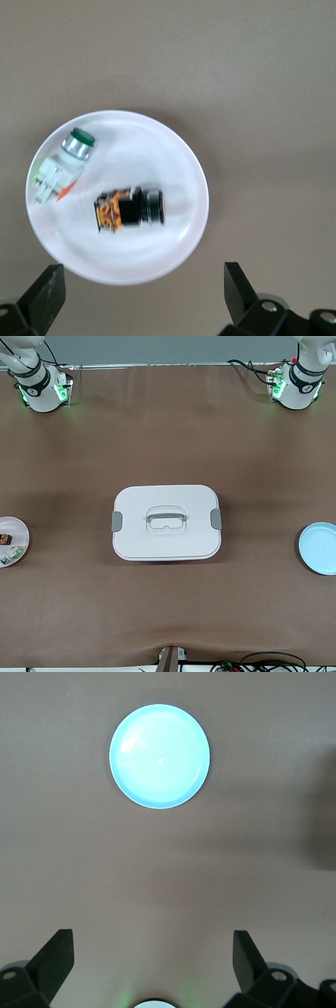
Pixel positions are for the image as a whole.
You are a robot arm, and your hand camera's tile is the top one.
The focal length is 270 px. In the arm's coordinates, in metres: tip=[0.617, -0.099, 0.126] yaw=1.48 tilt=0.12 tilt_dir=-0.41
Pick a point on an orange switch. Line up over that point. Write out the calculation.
Orange switch: at (129, 209)
Where the gripper would land: (153, 206)
Offset right in the image ≈ -0.023 m
Offset up in the image ≈ -0.002 m
Image right, in the arm's axes = (cos(yaw), sin(yaw)) = (cos(1.48), sin(1.48)) = (0.091, 0.996)
Image up, in the arm's axes = (-sin(yaw), cos(yaw)) = (-0.996, 0.091)
Move = offset right × image right + offset up × image up = -0.023 × (0.091, 0.996) + (-0.002) × (-0.996, 0.091) = (0.000, -0.023) m
Target = tip + move = (0.617, -0.099) + (0.000, -0.023) = (0.617, -0.122) m
Distance to move = √(0.000² + (-0.023)²) = 0.023 m
Lined up before moving (within 0.02 m)? 0.023 ≥ 0.02, so no
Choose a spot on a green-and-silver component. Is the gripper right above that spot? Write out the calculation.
Green-and-silver component: at (63, 166)
Where the gripper would land: (153, 206)
Offset right in the image ≈ -0.083 m
Offset up in the image ≈ 0.042 m
Image right, in the arm's axes = (cos(yaw), sin(yaw)) = (cos(1.48), sin(1.48)) = (0.091, 0.996)
Image up, in the arm's axes = (-sin(yaw), cos(yaw)) = (-0.996, 0.091)
Move = offset right × image right + offset up × image up = -0.083 × (0.091, 0.996) + 0.042 × (-0.996, 0.091) = (-0.049, -0.079) m
Target = tip + move = (0.617, -0.099) + (-0.049, -0.079) = (0.568, -0.178) m
Distance to move = √((-0.049)² + (-0.079)²) = 0.093 m
Lined up (within 0.02 m)? 0.093 ≥ 0.02, so no
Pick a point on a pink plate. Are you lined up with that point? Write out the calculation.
Pink plate: at (146, 151)
Where the gripper would land: (153, 206)
Offset right in the image ≈ -0.008 m
Offset up in the image ≈ 0.051 m
Image right, in the arm's axes = (cos(yaw), sin(yaw)) = (cos(1.48), sin(1.48)) = (0.091, 0.996)
Image up, in the arm's axes = (-sin(yaw), cos(yaw)) = (-0.996, 0.091)
Move = offset right × image right + offset up × image up = -0.008 × (0.091, 0.996) + 0.051 × (-0.996, 0.091) = (-0.052, -0.003) m
Target = tip + move = (0.617, -0.099) + (-0.052, -0.003) = (0.565, -0.102) m
Distance to move = √((-0.052)² + (-0.003)²) = 0.052 m
Lined up (within 0.02 m)? 0.052 ≥ 0.02, so no
